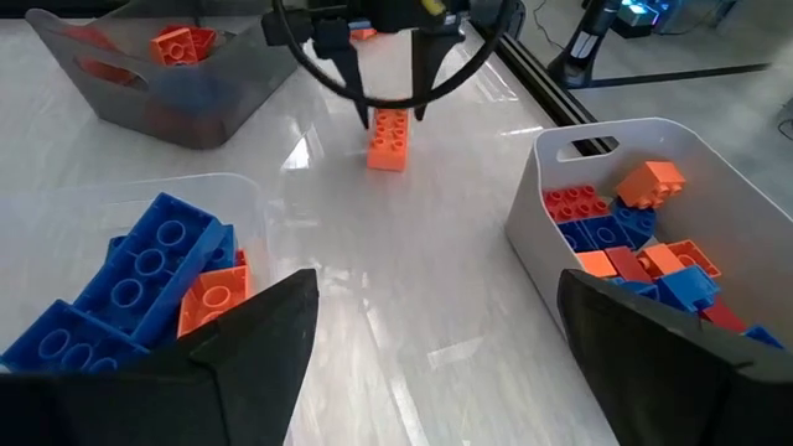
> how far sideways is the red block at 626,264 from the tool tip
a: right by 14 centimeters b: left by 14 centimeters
a: right by 14 centimeters
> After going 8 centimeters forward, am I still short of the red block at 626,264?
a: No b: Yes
b: Yes
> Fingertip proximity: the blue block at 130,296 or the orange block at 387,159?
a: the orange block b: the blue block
b: the blue block
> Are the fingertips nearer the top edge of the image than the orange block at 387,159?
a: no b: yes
a: no
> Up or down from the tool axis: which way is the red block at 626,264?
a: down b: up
a: down
